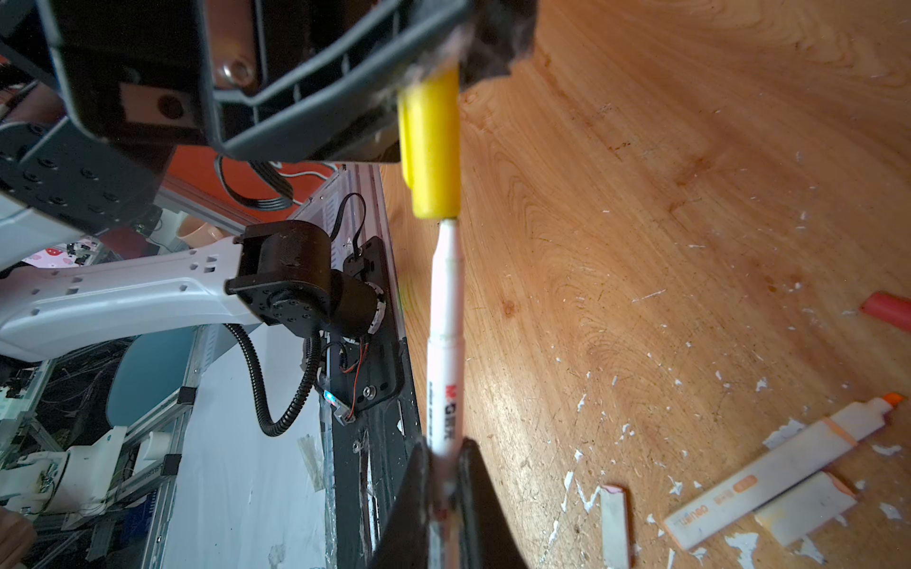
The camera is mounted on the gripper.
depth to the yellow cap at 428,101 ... 63mm.
